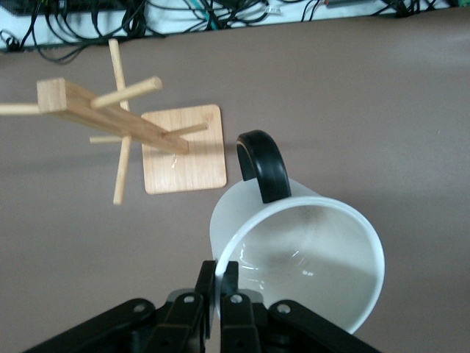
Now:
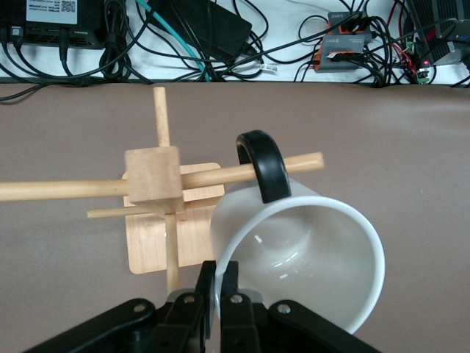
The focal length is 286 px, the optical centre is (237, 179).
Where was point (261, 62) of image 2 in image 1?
[267, 5]
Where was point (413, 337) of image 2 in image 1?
[402, 276]
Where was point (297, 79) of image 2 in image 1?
[305, 18]
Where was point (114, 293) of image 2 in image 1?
[135, 207]
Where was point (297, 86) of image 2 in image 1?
[304, 26]
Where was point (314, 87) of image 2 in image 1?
[323, 25]
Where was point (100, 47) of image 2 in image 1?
[124, 9]
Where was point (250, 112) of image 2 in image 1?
[252, 56]
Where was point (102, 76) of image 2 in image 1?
[125, 34]
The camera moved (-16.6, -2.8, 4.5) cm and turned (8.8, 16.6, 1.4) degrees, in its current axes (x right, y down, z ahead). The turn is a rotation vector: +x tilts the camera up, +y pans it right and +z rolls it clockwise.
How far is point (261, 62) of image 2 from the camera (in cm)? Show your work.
In image 1: (267, 5)
Lens distortion: small
With the camera's turn undone = (267, 5) rotated by (-8.8, -16.6, -1.4) degrees = (181, 59)
Parallax in x = 181 - 261 = -80 px
Pixels from centre = 181 - 237 = -56 px
Depth = (focal length · move right - pixels from centre · move ahead) / parallax = (286 · (-16.6) - (-56) · 4.5) / (-80) = (-4747.6 - (-252)) / (-80) = -4495.6 / (-80) = 56.2 cm
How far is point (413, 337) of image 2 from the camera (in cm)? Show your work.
In image 1: (402, 276)
Lens distortion: small
With the camera's turn undone = (402, 276) rotated by (-8.8, -16.6, -1.4) degrees = (314, 311)
Parallax in x = 314 - 413 = -99 px
Pixels from centre = 314 - 237 = 77 px
Depth = (focal length · move right - pixels from centre · move ahead) / parallax = (286 · (-16.6) - 77 · 4.5) / (-99) = (-4747.6 - 346.5) / (-99) = -5094.1 / (-99) = 51.5 cm
